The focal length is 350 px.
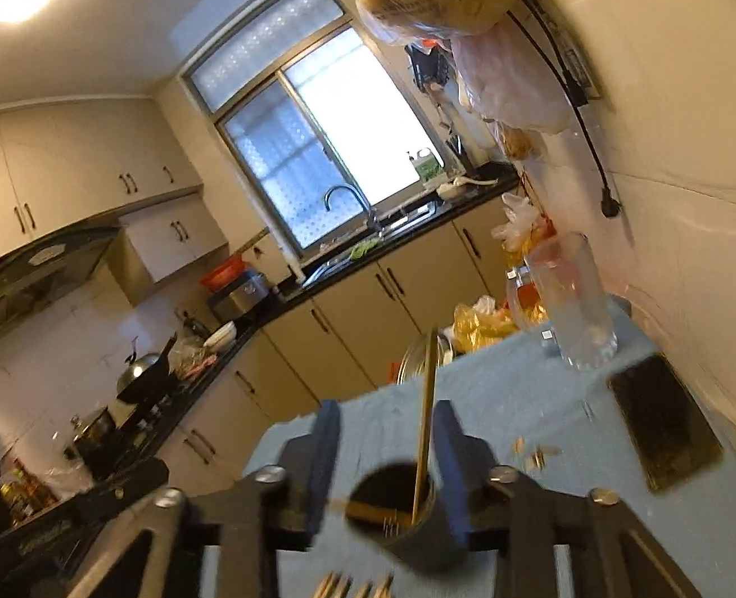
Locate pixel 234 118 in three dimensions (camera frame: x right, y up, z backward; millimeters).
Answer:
(-923, 1247, -2030)

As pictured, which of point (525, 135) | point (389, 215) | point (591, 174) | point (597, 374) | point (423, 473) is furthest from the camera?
point (389, 215)

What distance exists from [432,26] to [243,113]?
205.6 centimetres

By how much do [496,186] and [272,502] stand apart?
140.6 cm

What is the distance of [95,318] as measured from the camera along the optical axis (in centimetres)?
140.2

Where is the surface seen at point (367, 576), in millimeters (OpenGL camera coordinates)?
(-4, -283, -271)

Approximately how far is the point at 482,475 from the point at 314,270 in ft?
6.572

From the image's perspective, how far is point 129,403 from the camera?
1.223m

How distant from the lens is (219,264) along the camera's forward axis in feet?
7.474

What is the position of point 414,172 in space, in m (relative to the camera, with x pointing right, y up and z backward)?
(0.266, 0.748, -1.946)

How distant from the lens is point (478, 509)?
0.221 feet

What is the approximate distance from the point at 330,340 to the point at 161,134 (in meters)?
1.809

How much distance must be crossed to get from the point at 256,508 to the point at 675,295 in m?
0.610

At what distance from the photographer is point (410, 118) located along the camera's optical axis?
1829 millimetres

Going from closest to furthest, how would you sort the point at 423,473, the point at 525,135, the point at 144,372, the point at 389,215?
the point at 423,473 < the point at 525,135 < the point at 144,372 < the point at 389,215

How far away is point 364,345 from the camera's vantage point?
169.0 cm

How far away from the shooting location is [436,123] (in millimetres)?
1742

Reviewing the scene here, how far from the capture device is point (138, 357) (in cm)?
156.0

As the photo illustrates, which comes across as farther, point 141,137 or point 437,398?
point 141,137

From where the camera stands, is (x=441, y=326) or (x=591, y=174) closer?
(x=591, y=174)

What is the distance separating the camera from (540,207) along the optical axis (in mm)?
1113

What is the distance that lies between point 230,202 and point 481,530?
7.766 ft
